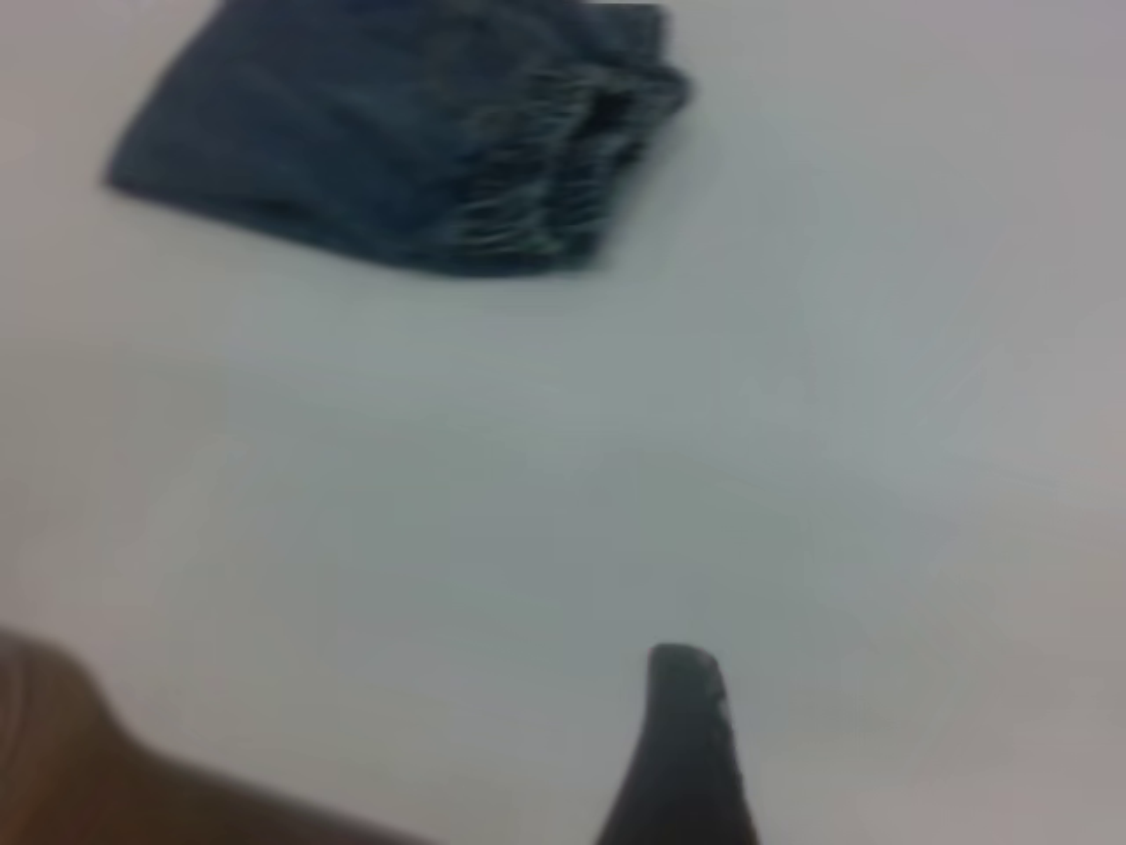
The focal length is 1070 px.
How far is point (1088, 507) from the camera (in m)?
0.467
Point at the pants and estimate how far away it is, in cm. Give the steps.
Position in the image: (407, 132)
Opposite edges: (122, 139), (657, 139)
Apparent size = 657 − 122 = 535 px
Actual size ≈ 27.8 cm
Depth = focal length × actual size / apparent size = 1070 × 27.8 / 535 = 55.6 cm
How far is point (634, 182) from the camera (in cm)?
57.2
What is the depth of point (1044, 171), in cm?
58.0
